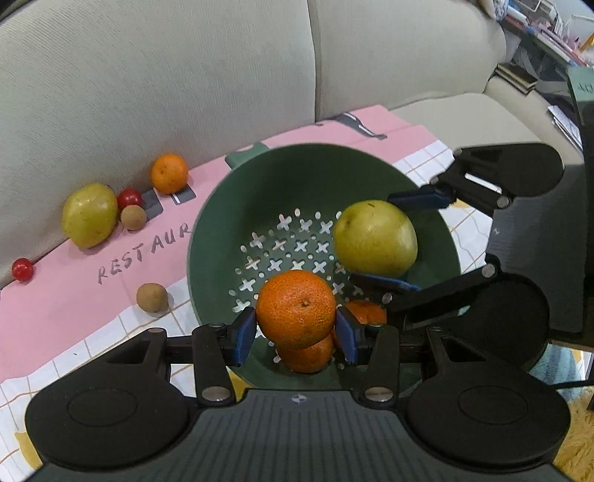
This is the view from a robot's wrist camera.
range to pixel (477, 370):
0.061 m
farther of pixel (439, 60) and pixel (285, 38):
pixel (439, 60)
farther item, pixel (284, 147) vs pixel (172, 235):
pixel (172, 235)
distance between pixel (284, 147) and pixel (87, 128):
0.214 m
